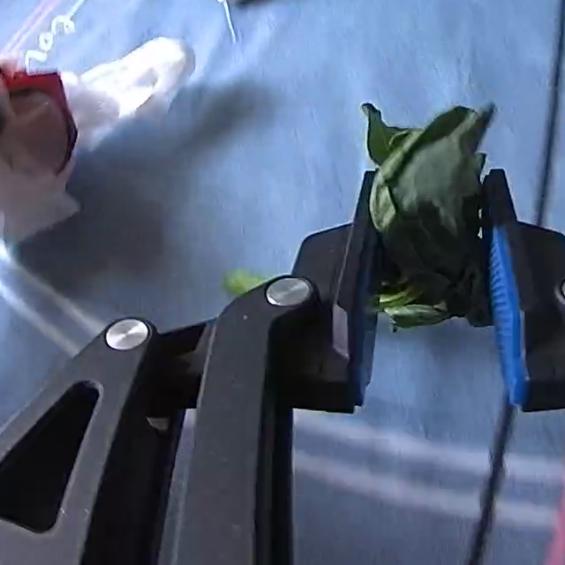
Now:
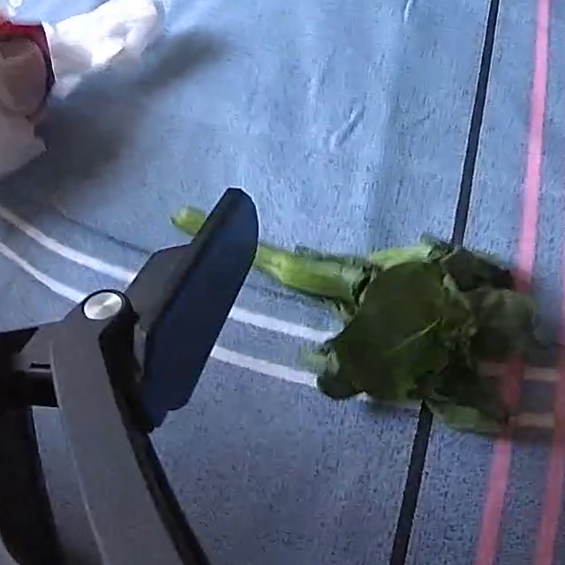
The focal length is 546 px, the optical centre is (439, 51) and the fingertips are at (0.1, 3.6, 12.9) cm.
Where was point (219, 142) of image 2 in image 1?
[269, 214]
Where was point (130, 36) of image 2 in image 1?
[158, 84]
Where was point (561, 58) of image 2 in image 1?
out of view
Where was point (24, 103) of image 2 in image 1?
[46, 162]
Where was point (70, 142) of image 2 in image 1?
[104, 201]
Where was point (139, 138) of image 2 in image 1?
[181, 201]
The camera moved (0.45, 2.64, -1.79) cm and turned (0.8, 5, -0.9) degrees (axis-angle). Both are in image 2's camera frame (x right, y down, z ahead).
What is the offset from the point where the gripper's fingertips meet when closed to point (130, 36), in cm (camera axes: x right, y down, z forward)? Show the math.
In image 1: (158, 84)
Lens distortion: too large to triangulate
Depth ≈ 19.8 cm
Right of the camera ≈ -12.7 cm
Down from the camera ≈ -0.6 cm
From the fingertips = (right, down, depth) − fingertips = (-12.7, -0.6, 19.8) − (0.1, 3.6, 12.9) = (-12.8, -4.2, 6.9) cm
Between the fingers? no
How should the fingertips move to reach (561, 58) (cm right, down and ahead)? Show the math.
In image 1: out of view, so can't triangulate
Depth ≈ 20.3 cm
Right of the camera = (x − centre x) × depth / focal length = (561 − 439) × 20.3 / 546 = 4.5 cm
Down from the camera = (y − centre y) × depth / focal length = (58 − 51) × 20.3 / 546 = 0.3 cm
From the fingertips = (right, down, depth) − fingertips = (4.5, 0.3, 20.3) − (0.1, 3.6, 12.9) = (4.4, -3.3, 7.4) cm
Between the fingers? no
